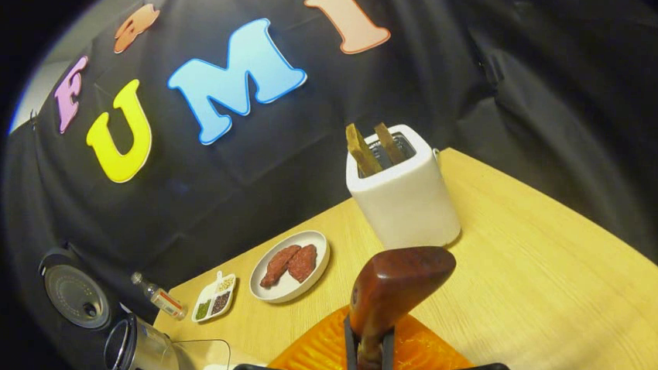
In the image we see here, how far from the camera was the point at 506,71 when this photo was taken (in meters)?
0.494

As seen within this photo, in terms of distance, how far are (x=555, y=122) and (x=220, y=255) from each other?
1125mm

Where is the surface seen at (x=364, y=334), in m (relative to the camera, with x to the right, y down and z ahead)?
(0.013, 0.076, 0.092)

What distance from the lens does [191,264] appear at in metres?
0.783

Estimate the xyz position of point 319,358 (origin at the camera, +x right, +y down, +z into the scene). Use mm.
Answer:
(-8, 79, 79)

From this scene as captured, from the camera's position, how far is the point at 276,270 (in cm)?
49.6

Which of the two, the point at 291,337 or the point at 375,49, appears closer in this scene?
the point at 291,337

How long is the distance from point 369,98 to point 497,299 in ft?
2.094

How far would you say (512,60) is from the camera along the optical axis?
18.07 inches

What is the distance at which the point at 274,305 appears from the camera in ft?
1.367

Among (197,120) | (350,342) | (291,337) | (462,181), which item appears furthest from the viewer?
(197,120)

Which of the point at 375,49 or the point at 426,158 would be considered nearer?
the point at 426,158

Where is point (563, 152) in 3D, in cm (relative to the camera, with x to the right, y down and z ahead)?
(58.6, -11.1, 41.6)

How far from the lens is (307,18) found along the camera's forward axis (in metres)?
0.590

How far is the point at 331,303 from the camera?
0.352 metres

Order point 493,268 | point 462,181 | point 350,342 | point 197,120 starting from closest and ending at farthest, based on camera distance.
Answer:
point 350,342
point 493,268
point 462,181
point 197,120

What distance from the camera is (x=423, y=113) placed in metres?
0.692

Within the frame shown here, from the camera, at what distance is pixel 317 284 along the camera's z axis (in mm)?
410

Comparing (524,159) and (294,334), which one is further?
(524,159)

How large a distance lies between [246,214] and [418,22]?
2.827ft

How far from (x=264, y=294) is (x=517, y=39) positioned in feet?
3.000

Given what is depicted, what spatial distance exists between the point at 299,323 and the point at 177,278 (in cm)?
73.8

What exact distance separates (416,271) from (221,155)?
0.728 metres
